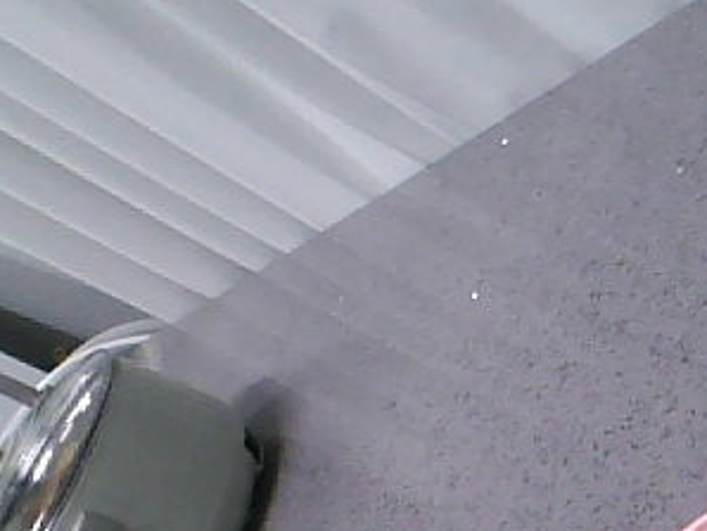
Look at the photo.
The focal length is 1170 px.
The range offset of the spot at [183, 389] beyond the spot at [530, 17] is 171mm.
The front-to-back separation from the spot at [378, 501] back to the spot at [58, 290] is 970mm.
Of the spot at [307, 328] and the spot at [587, 105], the one farther from the camera is the spot at [307, 328].
Along the camera's viewing axis, the spot at [399, 529] is 666mm out.
